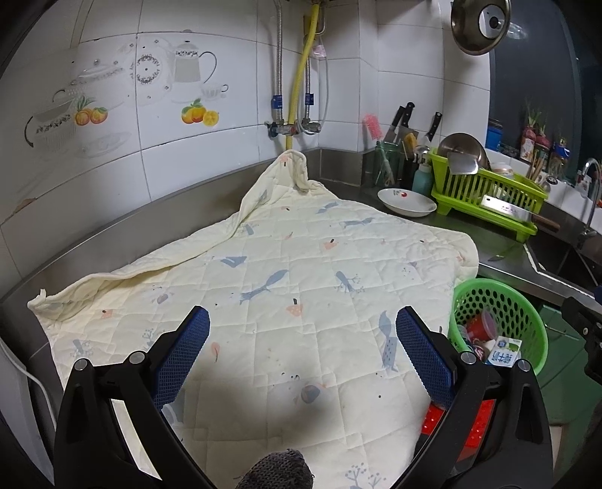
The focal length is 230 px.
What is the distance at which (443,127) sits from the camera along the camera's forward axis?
0.72 meters

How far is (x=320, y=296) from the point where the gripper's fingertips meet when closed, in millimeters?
217

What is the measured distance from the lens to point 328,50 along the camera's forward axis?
2.011ft

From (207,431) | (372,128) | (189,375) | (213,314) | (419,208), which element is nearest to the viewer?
(207,431)

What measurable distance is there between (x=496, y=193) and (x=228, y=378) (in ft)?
2.48

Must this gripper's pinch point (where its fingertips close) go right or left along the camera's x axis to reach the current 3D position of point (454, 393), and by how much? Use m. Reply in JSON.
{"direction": "right", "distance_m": 0.052}

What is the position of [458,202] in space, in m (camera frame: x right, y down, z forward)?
(0.456, -0.120, 0.561)

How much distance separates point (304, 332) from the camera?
28.6cm

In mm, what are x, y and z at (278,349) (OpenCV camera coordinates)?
(-29, 130, 262)

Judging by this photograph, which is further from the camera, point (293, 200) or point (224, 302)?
point (293, 200)

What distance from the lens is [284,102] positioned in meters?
0.60

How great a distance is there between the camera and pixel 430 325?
11.15 inches

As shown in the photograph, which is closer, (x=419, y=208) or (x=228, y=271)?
(x=228, y=271)

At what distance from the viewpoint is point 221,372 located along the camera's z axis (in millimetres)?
229

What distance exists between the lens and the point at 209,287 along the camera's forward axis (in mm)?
351

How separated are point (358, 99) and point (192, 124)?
0.56 meters

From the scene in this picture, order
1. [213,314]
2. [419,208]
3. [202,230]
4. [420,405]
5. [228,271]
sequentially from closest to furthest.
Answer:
[420,405] → [213,314] → [228,271] → [202,230] → [419,208]

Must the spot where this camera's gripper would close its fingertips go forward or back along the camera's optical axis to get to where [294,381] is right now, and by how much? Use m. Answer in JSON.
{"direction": "forward", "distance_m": 0.095}

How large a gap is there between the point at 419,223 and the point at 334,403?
0.48 m

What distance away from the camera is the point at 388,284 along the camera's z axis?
1.181 ft

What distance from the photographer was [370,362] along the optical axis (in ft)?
0.80

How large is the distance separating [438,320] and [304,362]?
0.674 ft

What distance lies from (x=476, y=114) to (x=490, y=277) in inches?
26.21

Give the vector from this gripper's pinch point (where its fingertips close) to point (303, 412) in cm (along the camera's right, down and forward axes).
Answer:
(0.1, 13.9, 6.2)

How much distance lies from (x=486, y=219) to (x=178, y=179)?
0.82 metres

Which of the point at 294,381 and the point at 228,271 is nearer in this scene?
the point at 294,381

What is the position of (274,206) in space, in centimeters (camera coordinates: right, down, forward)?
(-7.6, -9.8, 61.9)
